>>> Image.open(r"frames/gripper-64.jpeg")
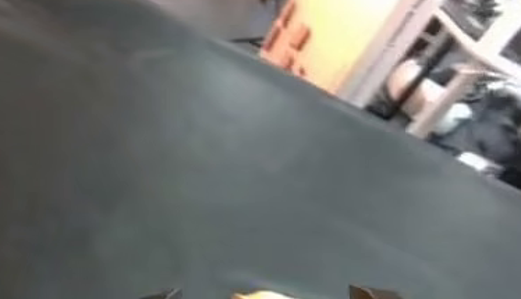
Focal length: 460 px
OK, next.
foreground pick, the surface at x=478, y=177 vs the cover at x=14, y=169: The cover at x=14, y=169
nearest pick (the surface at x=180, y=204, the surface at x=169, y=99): The surface at x=180, y=204
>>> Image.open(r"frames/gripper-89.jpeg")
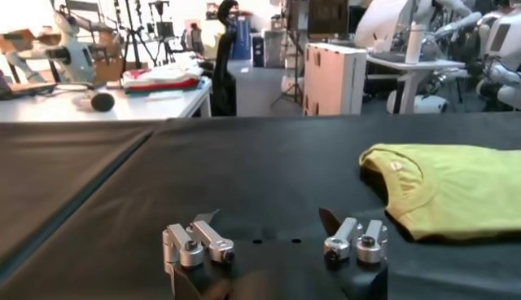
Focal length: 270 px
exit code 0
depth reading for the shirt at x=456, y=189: 0.352 metres
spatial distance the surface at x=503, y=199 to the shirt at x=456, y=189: 0.057 metres
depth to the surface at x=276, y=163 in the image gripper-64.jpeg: 0.420 metres
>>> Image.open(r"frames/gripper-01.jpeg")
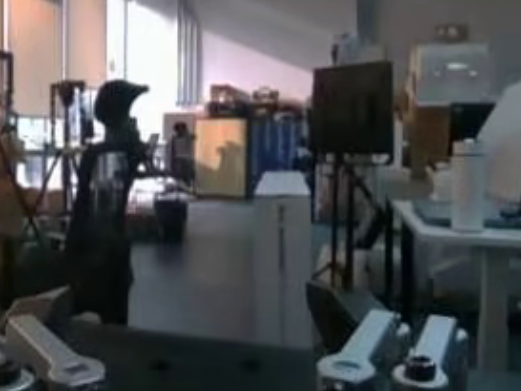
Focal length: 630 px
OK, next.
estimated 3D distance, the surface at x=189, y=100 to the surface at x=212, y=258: 3.632 metres
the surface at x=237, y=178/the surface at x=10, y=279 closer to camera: The surface at x=10, y=279
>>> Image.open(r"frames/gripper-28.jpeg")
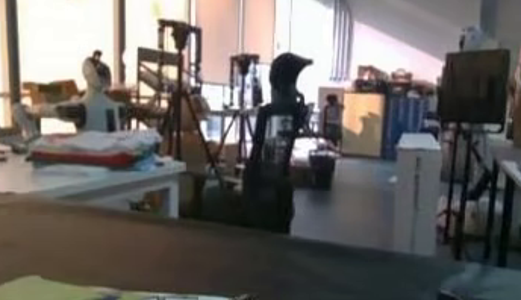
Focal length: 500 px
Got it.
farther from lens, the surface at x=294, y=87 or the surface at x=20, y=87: The surface at x=20, y=87
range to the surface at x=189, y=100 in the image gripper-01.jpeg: 7.991 metres
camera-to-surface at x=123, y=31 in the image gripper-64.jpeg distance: 0.451 metres
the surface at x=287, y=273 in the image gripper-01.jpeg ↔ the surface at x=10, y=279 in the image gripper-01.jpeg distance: 1.106 metres
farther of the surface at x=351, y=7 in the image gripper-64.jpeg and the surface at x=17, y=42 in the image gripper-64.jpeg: The surface at x=351, y=7 in the image gripper-64.jpeg
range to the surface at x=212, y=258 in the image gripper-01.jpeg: 4.828 metres
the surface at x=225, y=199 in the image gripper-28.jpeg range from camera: 2.215 metres
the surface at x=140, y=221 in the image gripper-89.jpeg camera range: 0.358 metres
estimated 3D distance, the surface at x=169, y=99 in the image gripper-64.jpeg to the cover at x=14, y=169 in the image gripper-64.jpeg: 0.162 metres
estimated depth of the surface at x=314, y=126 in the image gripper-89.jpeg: 0.658 metres
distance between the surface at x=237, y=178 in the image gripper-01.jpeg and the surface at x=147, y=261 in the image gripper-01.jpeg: 3.705 metres
